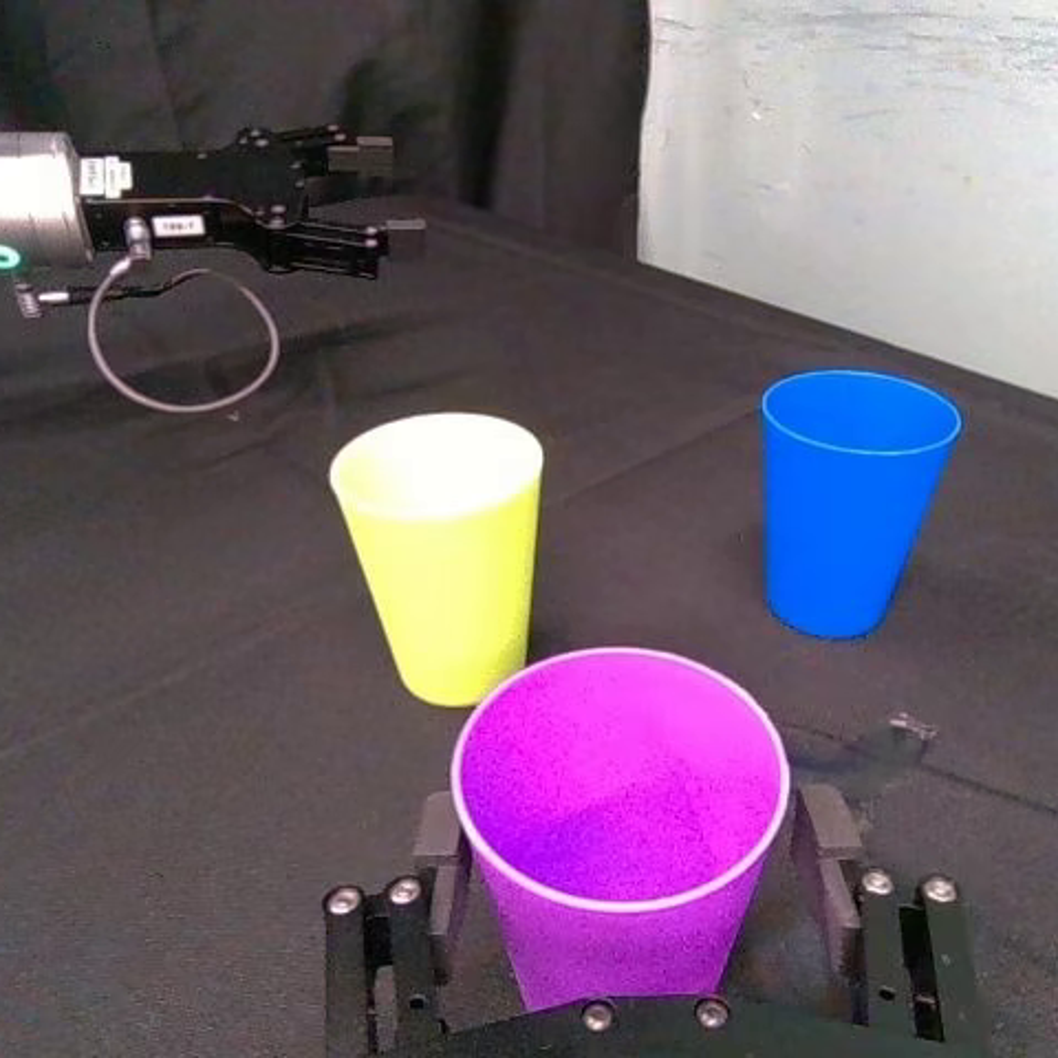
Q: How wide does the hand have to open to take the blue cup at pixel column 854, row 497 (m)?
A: 0.054
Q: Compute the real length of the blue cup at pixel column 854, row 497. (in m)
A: 0.096
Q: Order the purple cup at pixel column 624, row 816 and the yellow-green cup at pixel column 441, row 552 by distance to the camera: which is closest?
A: purple cup
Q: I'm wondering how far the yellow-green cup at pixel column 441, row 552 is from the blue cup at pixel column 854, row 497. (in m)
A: 0.129
